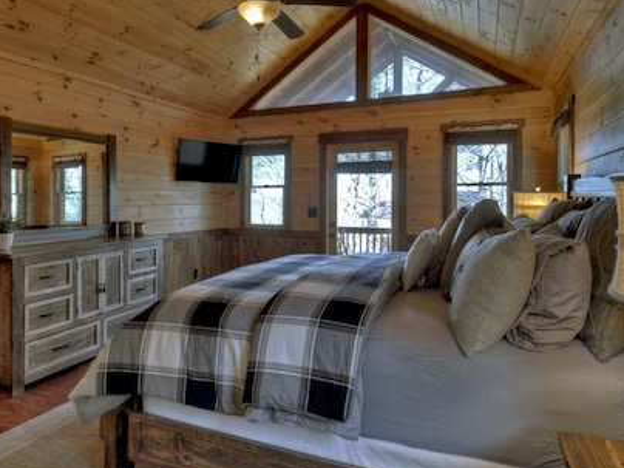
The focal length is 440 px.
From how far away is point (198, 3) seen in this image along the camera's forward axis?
148 inches

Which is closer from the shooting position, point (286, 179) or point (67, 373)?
point (67, 373)

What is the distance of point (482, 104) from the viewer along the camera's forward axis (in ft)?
16.0

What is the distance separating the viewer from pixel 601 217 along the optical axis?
176cm

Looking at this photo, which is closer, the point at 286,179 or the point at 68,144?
the point at 68,144

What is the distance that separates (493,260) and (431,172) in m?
3.61

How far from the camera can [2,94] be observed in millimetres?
3275

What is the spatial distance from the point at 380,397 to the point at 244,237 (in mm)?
4583

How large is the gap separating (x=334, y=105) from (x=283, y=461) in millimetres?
4400

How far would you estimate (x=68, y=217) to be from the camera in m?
3.90

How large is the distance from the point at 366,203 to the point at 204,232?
7.03ft

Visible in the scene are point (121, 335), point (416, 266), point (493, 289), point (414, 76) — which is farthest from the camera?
point (414, 76)

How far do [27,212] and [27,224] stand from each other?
0.10m

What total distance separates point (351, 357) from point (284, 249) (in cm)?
421

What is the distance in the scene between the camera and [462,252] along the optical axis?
7.33 ft

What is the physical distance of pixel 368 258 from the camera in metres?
3.20

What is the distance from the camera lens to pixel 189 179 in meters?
5.40

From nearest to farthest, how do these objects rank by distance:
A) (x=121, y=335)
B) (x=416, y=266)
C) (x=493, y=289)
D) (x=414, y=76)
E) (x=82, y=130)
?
(x=493, y=289) → (x=121, y=335) → (x=416, y=266) → (x=82, y=130) → (x=414, y=76)

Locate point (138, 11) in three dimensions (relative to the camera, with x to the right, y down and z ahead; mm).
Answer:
(-1468, -1876, 3528)

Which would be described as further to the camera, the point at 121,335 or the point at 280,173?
the point at 280,173

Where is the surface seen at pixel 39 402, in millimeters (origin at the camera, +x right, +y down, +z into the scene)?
(-1828, 1118, 2953)

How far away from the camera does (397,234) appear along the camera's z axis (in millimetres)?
5305

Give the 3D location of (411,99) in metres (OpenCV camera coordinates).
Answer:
(1.13, -1.56, 5.09)
